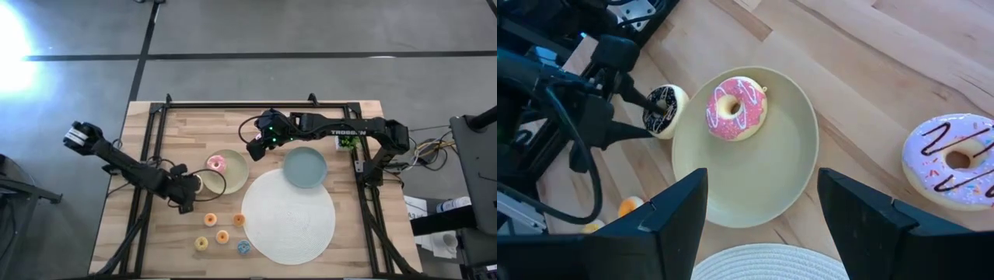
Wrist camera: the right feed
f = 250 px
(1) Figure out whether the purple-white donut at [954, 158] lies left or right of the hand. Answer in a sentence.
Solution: Relative to my fingers, the purple-white donut at [954, 158] is on my right.
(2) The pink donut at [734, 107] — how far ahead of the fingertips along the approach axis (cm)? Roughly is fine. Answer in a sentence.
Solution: Along the gripper's pointing direction, the pink donut at [734, 107] lies ahead of the fingertips by 22 centimeters.
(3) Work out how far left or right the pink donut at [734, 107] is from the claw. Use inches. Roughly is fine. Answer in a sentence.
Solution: Lining my fingers up with the pink donut at [734, 107] takes a sideways move of 1 inch to the left.
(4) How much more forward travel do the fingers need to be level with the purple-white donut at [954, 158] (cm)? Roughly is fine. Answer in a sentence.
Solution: The approach-axis offset between the TCP and the purple-white donut at [954, 158] is 11 centimeters.
